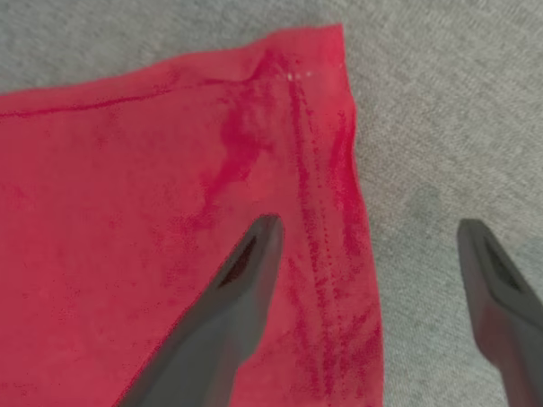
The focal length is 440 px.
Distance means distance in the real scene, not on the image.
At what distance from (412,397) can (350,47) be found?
4.35 inches

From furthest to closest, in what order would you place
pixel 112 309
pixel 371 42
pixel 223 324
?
1. pixel 112 309
2. pixel 371 42
3. pixel 223 324

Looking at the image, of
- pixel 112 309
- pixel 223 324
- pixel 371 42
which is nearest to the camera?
pixel 223 324

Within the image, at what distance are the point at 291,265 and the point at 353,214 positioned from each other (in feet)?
0.073

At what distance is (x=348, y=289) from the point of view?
0.413ft

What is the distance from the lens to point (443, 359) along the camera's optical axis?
135 millimetres

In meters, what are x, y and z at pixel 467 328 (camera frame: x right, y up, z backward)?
(0.061, -0.039, -0.131)

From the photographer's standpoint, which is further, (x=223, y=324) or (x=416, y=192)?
(x=416, y=192)

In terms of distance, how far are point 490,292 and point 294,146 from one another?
0.198ft

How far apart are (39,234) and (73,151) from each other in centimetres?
2.5

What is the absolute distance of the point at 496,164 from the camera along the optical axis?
11.6 centimetres

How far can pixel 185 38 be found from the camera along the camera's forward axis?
11.3 centimetres

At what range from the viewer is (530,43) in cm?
10.6

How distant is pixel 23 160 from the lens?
0.124 m

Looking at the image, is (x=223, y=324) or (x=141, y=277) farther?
(x=141, y=277)

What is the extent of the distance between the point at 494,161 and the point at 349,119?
1.72 inches

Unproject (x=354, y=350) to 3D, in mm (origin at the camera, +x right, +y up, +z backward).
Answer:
(24, -43, -130)

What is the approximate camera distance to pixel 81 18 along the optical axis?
0.113 meters

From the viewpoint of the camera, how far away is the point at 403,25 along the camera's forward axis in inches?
4.23

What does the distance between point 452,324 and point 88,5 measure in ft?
0.433

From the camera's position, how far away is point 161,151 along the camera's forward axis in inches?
4.75

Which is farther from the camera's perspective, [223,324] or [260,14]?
[260,14]

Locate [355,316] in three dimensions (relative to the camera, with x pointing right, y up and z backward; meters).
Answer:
(0.025, -0.033, -0.128)
